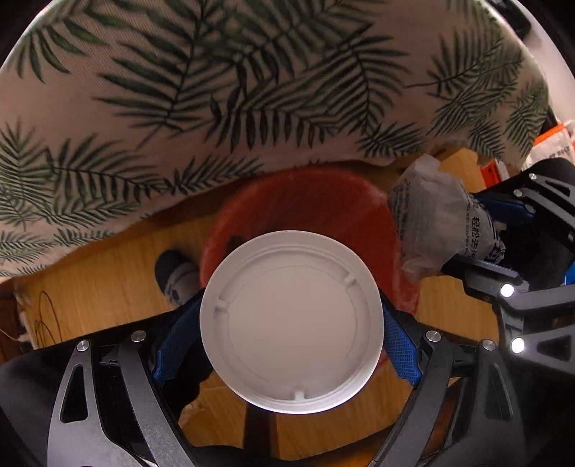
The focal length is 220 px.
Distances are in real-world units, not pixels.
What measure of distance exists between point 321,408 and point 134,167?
193 millimetres

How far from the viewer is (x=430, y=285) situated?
0.577 m

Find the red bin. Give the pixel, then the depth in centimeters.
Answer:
(313, 201), 34.2 centimeters

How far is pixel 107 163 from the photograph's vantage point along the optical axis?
0.115 meters

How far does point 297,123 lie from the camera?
0.553 feet

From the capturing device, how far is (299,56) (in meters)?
0.097

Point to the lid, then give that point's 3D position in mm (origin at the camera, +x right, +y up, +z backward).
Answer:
(291,322), at (3, -43, -101)

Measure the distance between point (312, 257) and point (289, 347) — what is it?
0.047 meters

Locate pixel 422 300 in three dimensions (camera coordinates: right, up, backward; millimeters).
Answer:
(426, -208, -568)

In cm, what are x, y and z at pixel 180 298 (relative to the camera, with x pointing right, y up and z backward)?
(-23.7, -14.7, -44.8)

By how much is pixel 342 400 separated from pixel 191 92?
17.2 cm

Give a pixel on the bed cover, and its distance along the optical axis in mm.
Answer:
(252, 90), 116 mm

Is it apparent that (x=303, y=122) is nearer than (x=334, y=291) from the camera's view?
No

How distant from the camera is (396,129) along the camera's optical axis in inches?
7.33

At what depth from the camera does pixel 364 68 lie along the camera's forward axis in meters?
0.112

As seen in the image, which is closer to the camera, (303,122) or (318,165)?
(303,122)

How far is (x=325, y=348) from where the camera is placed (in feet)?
0.305

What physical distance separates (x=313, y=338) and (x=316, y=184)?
23.2cm

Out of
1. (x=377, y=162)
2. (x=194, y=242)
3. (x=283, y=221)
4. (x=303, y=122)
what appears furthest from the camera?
(x=194, y=242)

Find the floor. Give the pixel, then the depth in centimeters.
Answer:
(108, 269), 49.6 centimeters

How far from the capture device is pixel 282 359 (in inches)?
3.62
